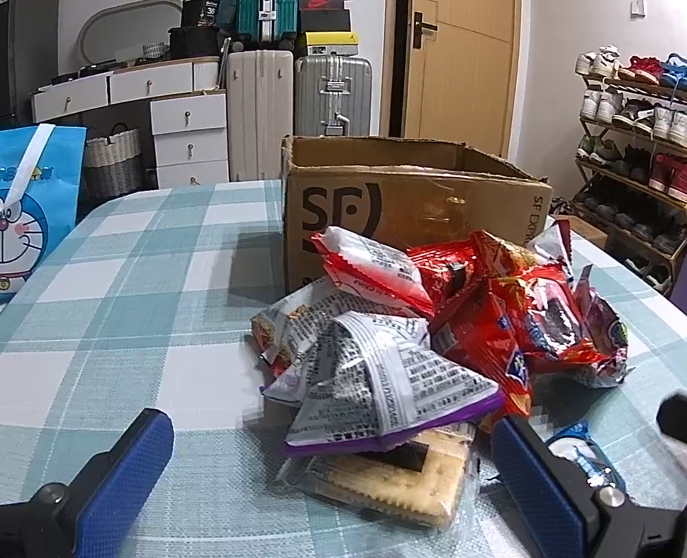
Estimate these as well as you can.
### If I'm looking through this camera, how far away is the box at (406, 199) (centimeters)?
32.8

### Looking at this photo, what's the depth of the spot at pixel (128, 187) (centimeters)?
209.4

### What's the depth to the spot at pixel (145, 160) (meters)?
2.161

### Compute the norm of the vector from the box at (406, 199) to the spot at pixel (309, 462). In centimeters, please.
22.8

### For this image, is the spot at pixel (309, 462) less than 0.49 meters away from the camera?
Yes

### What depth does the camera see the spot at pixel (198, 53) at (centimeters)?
196.0

